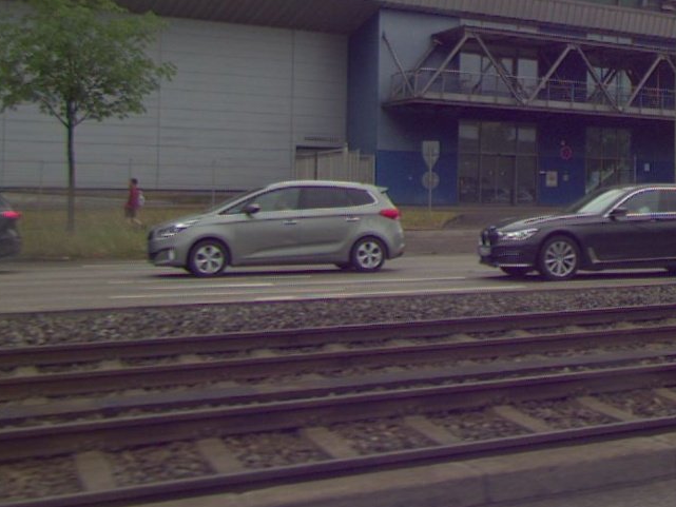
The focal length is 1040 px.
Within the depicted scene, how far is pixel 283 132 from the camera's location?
162 ft

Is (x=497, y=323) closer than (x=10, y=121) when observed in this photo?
Yes

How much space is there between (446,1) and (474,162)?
7.47 meters

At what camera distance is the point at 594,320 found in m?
10.8

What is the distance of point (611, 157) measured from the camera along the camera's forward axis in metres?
52.6

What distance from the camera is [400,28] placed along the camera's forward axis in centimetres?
4753

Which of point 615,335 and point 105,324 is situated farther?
point 105,324

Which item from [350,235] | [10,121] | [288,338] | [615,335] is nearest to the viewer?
[615,335]

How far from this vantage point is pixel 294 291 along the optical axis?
13229mm

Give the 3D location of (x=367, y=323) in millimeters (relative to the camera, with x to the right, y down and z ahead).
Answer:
(310, 642, 10331)

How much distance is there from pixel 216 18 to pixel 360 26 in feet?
21.0

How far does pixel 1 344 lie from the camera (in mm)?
9333

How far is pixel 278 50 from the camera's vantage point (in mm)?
49016

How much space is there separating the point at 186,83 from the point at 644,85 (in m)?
23.3

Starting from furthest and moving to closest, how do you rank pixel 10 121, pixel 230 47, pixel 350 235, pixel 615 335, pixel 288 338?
pixel 230 47
pixel 10 121
pixel 350 235
pixel 288 338
pixel 615 335

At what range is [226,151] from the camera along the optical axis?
4838 cm

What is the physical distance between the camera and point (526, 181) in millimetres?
54533

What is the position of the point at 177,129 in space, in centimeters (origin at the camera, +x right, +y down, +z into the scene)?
(-681, -533, 4750)

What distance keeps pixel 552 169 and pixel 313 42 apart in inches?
517

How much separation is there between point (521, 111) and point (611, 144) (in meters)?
5.78

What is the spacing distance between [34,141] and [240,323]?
36.8 m

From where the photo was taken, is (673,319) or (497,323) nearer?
(673,319)

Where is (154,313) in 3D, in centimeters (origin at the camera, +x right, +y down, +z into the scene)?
(-172, 54, 1078)
